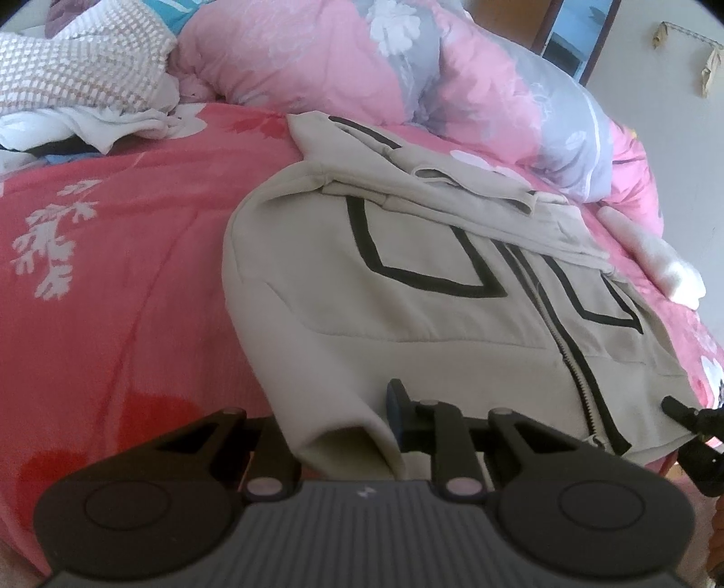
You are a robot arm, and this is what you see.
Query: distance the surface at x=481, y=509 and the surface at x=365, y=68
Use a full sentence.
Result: The surface at x=365, y=68 lies at a distance from the surface at x=481, y=509 of about 56.3 centimetres.
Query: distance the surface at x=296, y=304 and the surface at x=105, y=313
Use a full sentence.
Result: The surface at x=105, y=313 lies at a distance from the surface at x=296, y=304 of about 10.9 centimetres.
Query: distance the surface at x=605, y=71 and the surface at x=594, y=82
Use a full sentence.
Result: The surface at x=594, y=82 lies at a distance from the surface at x=605, y=71 of about 12.4 centimetres.
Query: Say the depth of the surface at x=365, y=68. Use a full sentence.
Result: From where the picture was taken, the surface at x=365, y=68 is about 43.0 centimetres away.
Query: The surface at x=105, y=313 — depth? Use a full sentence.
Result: From the lens, the surface at x=105, y=313 is about 14.3 centimetres away.
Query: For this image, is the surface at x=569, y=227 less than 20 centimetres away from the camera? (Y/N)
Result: N
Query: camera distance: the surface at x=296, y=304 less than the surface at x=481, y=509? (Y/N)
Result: N
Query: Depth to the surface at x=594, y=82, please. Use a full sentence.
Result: From the look of it, the surface at x=594, y=82 is 137.9 centimetres from the camera.
